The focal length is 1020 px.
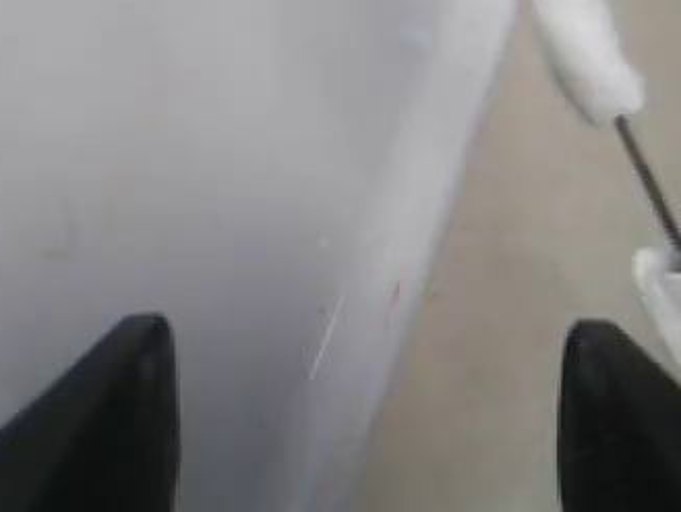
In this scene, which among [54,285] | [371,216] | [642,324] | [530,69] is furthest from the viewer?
[642,324]

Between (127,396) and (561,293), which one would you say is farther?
(561,293)

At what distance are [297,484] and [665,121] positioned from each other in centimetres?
23.3

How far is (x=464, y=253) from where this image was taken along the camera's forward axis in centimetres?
30.1

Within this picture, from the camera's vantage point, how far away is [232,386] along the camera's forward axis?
235 mm

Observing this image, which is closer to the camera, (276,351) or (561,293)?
(276,351)

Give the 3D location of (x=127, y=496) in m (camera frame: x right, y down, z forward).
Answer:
(-0.020, 0.023, 0.102)

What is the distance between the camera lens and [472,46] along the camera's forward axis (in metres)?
0.297

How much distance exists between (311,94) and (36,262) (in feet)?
0.275

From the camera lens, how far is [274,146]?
9.55 inches

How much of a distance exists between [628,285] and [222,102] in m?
0.205

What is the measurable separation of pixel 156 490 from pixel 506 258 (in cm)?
21.7

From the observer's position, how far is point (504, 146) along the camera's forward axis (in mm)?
317

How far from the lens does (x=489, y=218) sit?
31.0 cm

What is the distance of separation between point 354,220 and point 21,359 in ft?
0.315

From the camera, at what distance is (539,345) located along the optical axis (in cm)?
33.3

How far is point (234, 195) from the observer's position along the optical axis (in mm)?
234

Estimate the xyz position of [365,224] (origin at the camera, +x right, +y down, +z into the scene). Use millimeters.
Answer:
(6, -8, 266)

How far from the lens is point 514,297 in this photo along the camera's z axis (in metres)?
0.322

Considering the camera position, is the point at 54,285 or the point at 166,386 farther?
the point at 54,285

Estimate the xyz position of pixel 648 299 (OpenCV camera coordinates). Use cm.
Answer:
(11.8, 1.6, 39.3)

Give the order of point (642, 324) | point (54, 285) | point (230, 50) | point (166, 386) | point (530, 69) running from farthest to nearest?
point (642, 324)
point (530, 69)
point (230, 50)
point (54, 285)
point (166, 386)

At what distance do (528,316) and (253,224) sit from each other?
0.123m
